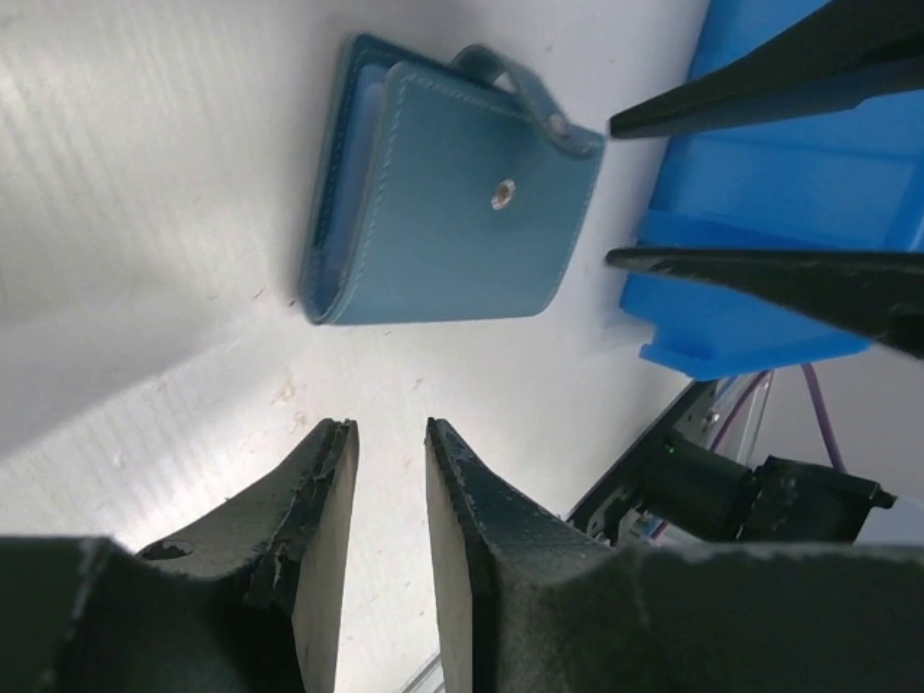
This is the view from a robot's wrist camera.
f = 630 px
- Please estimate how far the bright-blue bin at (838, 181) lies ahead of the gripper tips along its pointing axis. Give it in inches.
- 5.6 in
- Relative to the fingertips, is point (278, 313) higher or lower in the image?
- higher
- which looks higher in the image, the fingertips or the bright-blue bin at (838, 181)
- the bright-blue bin at (838, 181)
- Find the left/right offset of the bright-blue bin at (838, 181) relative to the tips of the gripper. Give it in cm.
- 18.9 cm right
